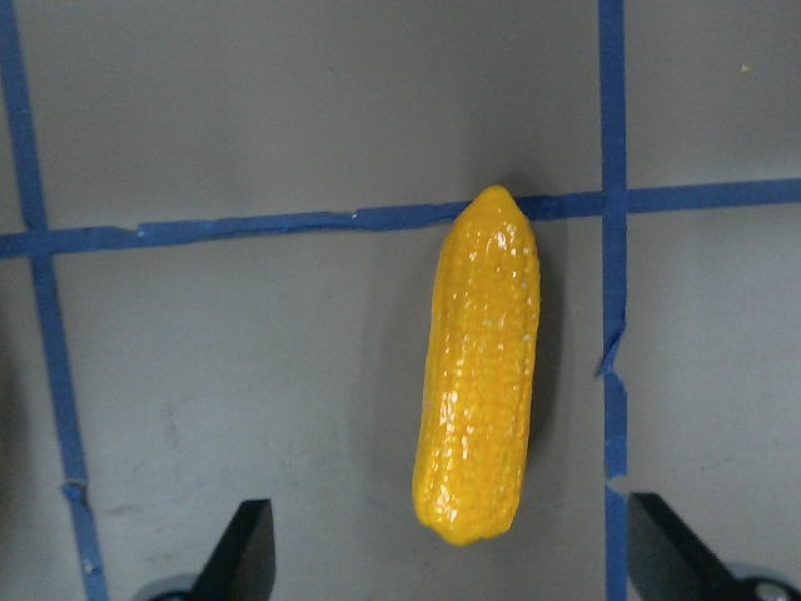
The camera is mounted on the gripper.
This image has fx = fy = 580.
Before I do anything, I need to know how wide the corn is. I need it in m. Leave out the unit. 0.040
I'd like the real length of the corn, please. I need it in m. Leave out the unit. 0.132
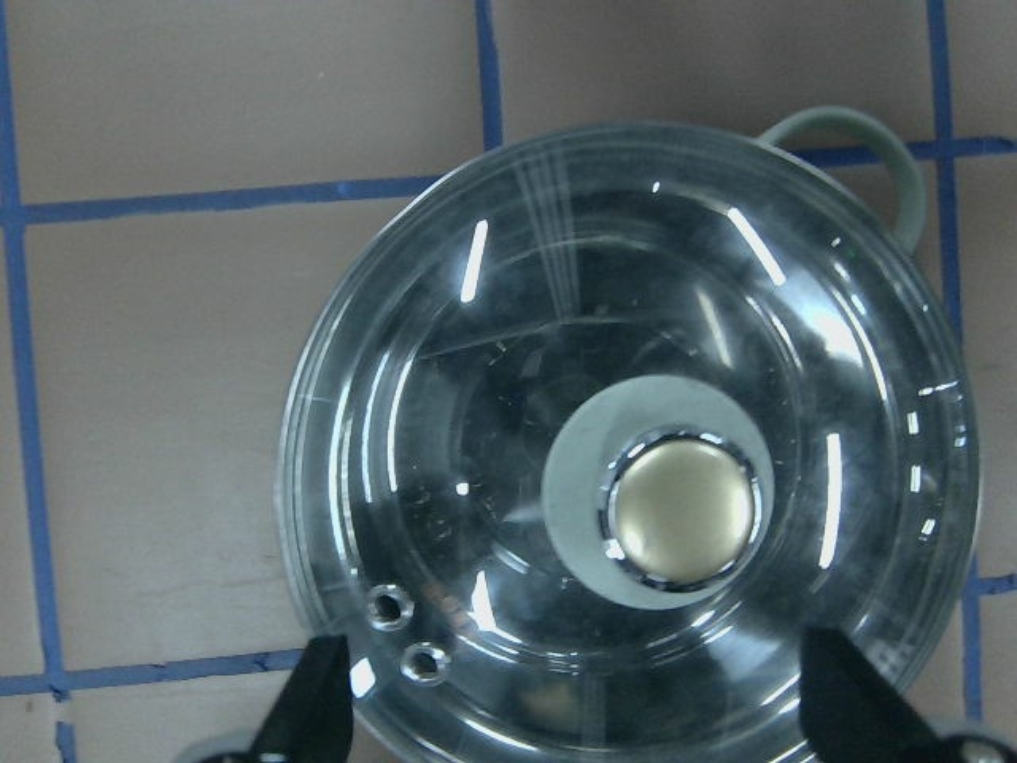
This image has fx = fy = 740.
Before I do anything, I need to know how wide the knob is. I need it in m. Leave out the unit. 0.037
